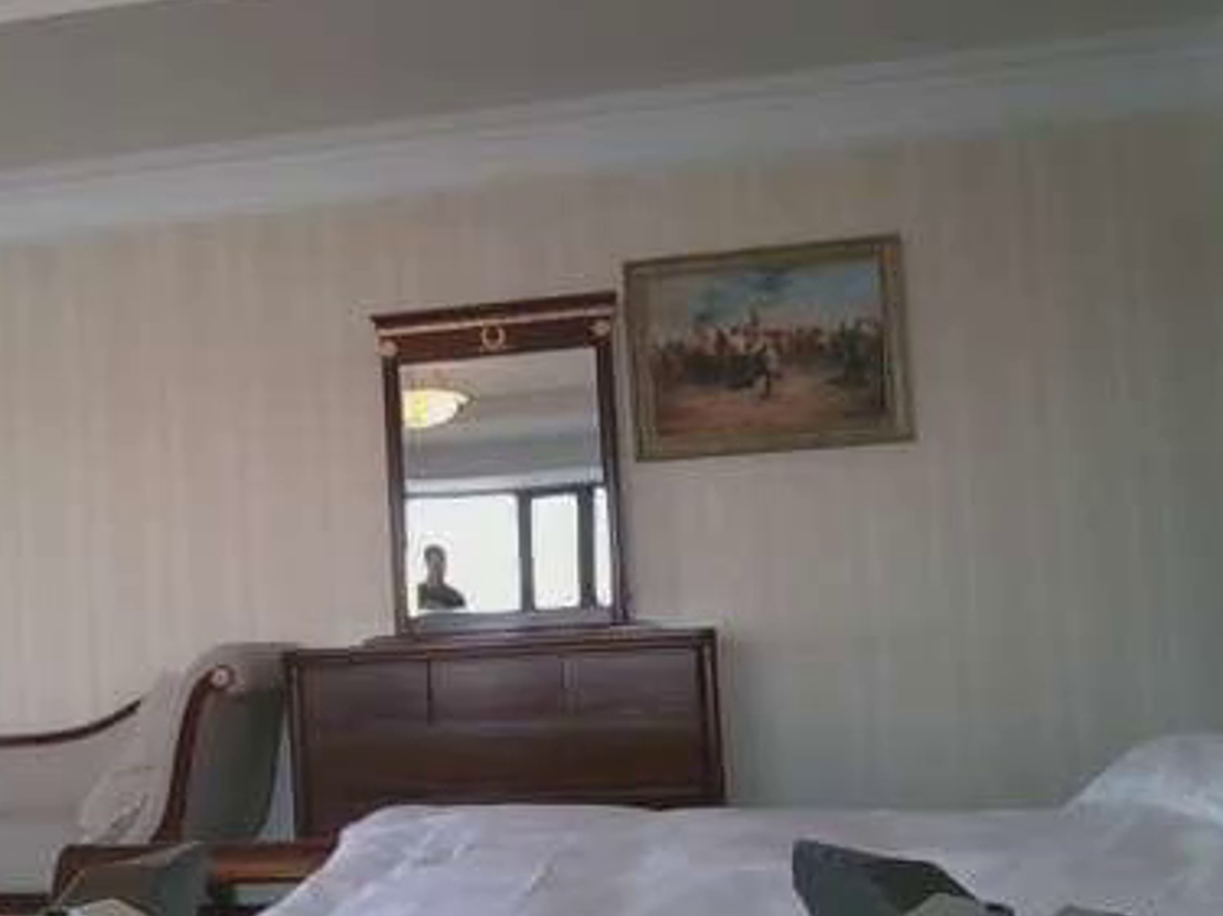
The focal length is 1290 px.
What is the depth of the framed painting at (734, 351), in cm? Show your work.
Physical size ≈ 78.1 cm
Endpoints: (630, 360), (906, 337)
Size in the image = √((906 - 630)² + (360 - 337)²) = 277 px
Distance from the camera = focal length × physical size / size in the image = 1290 × 78.1 / 277 = 363.7 cm
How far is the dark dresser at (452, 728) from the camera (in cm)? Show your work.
Physical size ≈ 112.4 cm
Endpoints: (290, 742), (719, 707)
Size in the image = √((719 - 290)² + (742 - 707)²) = 430 px
Distance from the camera = focal length × physical size / size in the image = 1290 × 112.4 / 430 = 337.2 cm
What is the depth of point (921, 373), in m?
3.638
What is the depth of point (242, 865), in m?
1.971
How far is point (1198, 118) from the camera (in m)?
3.532
